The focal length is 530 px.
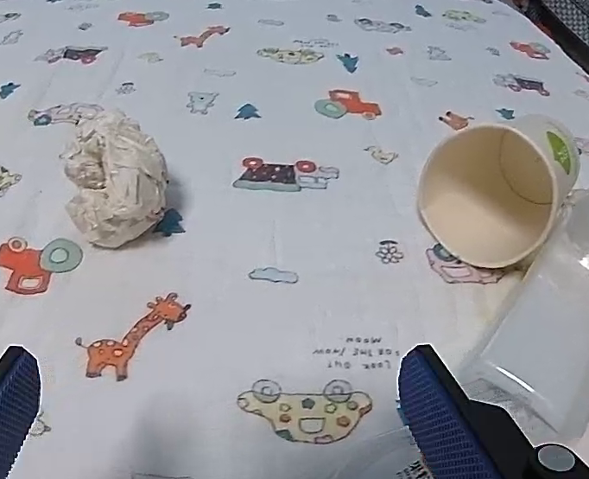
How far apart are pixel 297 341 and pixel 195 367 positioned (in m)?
0.043

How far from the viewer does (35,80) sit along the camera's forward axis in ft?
1.136

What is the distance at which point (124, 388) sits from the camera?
7.71 inches

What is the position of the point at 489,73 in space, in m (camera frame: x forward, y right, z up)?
(0.415, 0.169, 0.137)

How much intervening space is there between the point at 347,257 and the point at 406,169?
0.083 metres

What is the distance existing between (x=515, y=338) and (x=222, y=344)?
119 millimetres

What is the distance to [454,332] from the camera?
23.1cm

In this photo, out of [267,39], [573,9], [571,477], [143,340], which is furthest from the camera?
[573,9]

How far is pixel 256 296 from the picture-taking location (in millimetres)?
234

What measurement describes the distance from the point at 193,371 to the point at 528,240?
6.57 inches

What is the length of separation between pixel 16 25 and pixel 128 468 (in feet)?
1.373

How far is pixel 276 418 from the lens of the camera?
19.5 centimetres

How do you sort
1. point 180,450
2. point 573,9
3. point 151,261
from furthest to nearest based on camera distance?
point 573,9, point 151,261, point 180,450

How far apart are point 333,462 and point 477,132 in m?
0.152

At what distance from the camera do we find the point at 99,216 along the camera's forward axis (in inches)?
8.71

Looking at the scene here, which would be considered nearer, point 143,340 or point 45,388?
point 45,388

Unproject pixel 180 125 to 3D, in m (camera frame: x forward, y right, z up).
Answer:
(0.319, -0.070, 0.070)

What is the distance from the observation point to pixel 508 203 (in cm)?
25.9

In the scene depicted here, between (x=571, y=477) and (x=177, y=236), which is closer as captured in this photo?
(x=571, y=477)

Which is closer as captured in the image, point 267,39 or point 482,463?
point 482,463

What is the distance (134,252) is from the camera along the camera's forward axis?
0.799ft

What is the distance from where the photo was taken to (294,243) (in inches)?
10.17

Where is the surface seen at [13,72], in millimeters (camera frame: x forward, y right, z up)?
(354, -214, 129)
